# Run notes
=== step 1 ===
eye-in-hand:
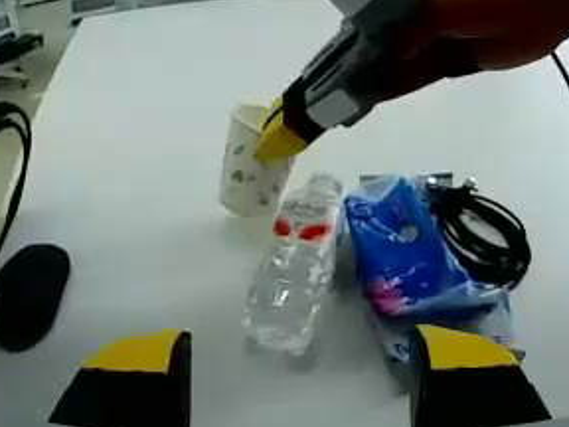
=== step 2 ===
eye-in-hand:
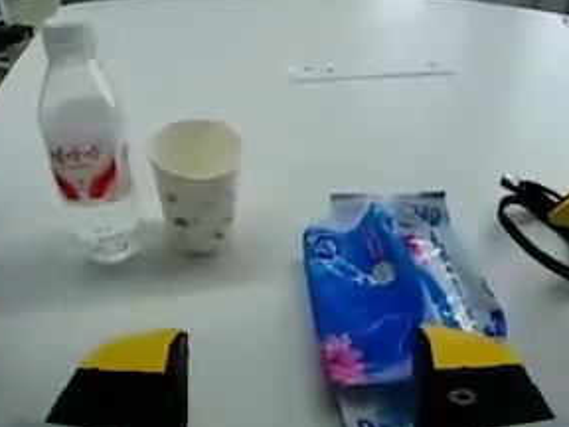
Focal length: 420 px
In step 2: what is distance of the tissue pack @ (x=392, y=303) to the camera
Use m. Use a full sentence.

From where the picture was taken, the tissue pack @ (x=392, y=303) is about 0.248 m away.

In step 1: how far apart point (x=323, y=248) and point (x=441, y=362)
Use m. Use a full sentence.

A string stretched from point (x=323, y=248) to point (x=441, y=362) would measure 0.210 m.

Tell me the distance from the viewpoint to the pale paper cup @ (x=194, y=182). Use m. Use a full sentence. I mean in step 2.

The photo places the pale paper cup @ (x=194, y=182) at a depth of 0.250 m.

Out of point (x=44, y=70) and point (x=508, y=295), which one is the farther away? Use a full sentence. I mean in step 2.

Comparing how far point (x=44, y=70) and point (x=508, y=295) are from the camera, the farther is point (x=44, y=70).

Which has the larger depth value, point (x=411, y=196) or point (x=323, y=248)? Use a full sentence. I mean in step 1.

Looking at point (x=411, y=196) and point (x=323, y=248), the one further back is point (x=411, y=196).

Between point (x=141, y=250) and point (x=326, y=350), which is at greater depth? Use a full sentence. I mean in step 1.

When point (x=141, y=250) and point (x=326, y=350) are compared by camera distance, the farther is point (x=141, y=250).

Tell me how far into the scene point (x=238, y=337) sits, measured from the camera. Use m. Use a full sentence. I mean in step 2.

Point (x=238, y=337) appears at a camera distance of 0.256 m.

